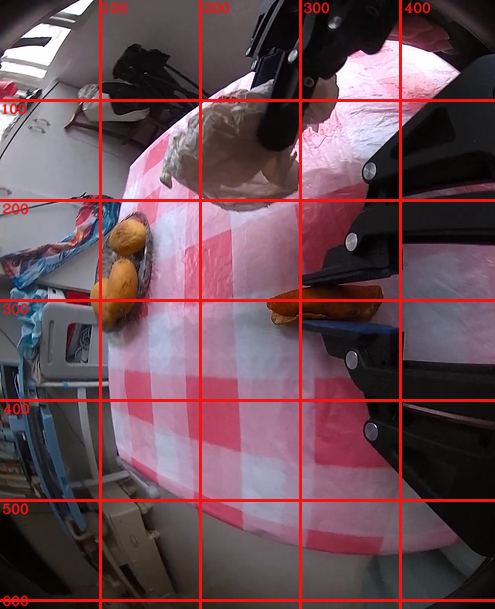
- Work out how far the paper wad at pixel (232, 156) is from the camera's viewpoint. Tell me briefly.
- The camera is 9.2 centimeters from the paper wad at pixel (232, 156).
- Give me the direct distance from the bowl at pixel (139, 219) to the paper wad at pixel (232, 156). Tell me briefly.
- 19.5 centimeters or so.
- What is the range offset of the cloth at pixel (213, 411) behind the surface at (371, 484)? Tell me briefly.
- That's about 7.3 centimeters.
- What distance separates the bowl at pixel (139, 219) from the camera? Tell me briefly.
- Estimated at 24.2 centimeters.
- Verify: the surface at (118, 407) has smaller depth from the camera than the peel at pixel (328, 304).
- no
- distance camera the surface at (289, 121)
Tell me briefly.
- Roughly 7.8 centimeters.
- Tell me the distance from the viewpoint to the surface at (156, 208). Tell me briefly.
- About 25.3 centimeters from the camera.
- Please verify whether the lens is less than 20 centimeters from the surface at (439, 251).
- yes
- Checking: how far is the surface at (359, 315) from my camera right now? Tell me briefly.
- It's 10.5 centimeters away.
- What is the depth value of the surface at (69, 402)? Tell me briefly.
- It's roughly 89.9 centimeters from the lens.
